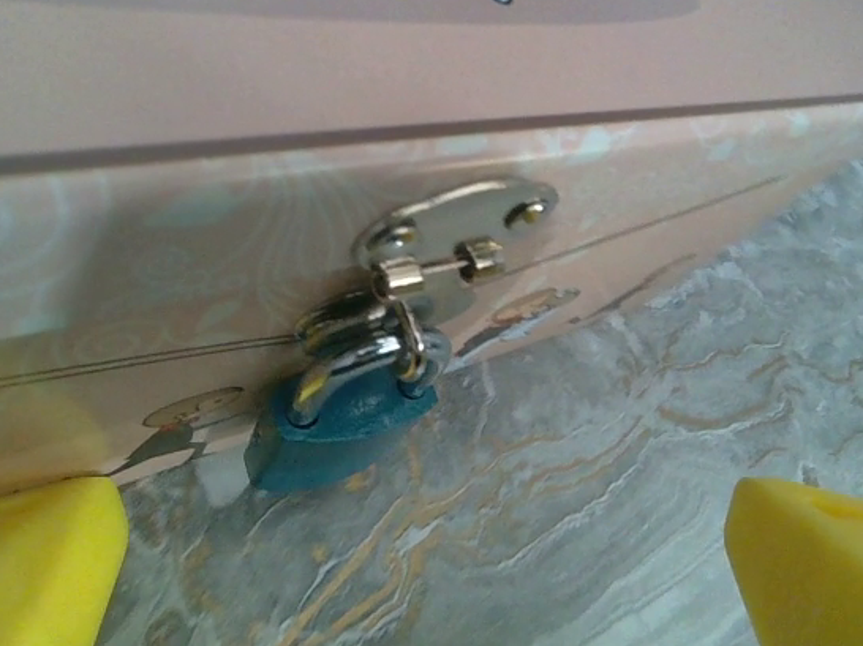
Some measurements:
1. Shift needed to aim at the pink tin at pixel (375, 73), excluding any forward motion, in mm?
5 mm left and 64 mm up
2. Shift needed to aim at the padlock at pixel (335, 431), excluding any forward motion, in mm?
12 mm left and 15 mm up
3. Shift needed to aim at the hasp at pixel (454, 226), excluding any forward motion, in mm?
3 mm right and 48 mm up
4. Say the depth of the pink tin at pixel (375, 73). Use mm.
55 mm
